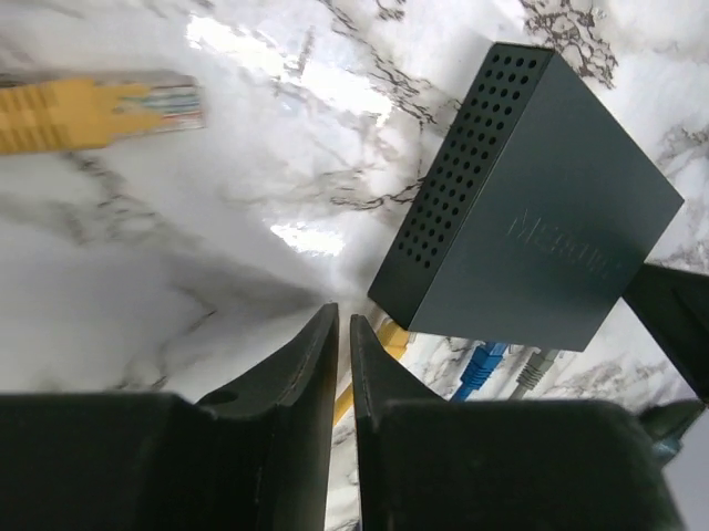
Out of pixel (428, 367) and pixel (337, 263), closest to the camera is pixel (337, 263).
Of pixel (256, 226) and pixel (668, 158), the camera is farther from pixel (668, 158).
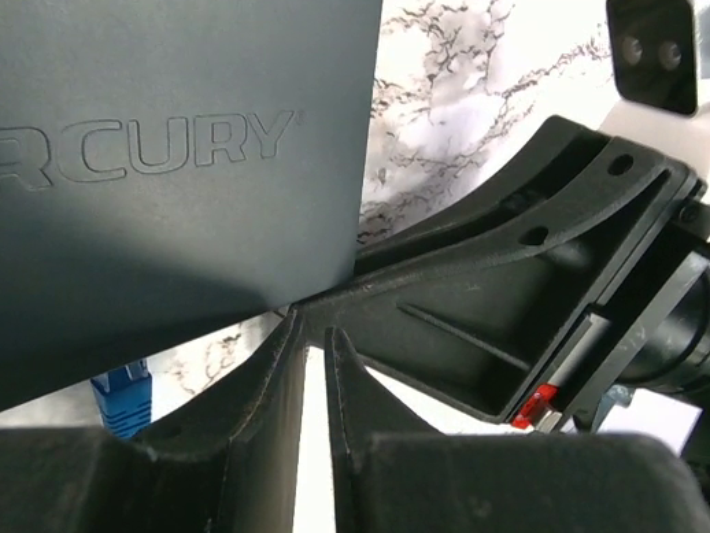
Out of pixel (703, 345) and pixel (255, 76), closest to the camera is pixel (255, 76).
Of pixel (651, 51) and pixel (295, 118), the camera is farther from pixel (651, 51).
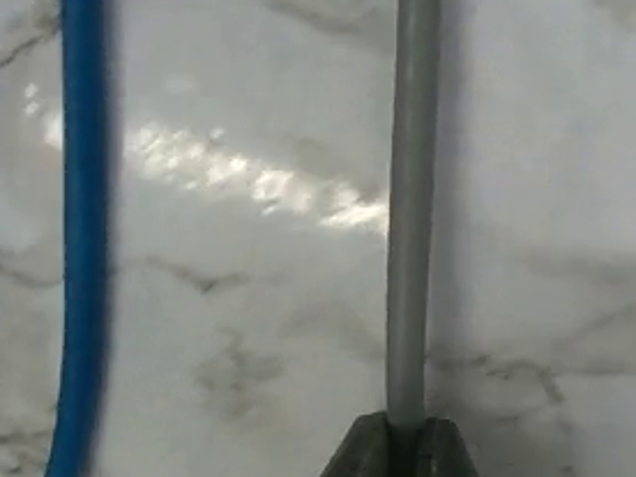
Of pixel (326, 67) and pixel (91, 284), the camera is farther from pixel (91, 284).
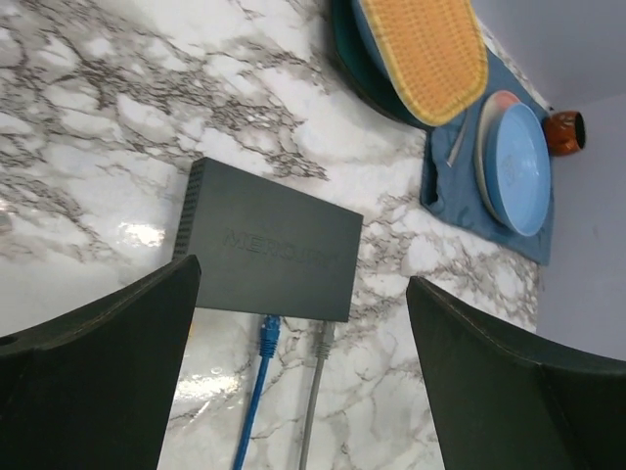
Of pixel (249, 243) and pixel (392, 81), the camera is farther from pixel (392, 81).
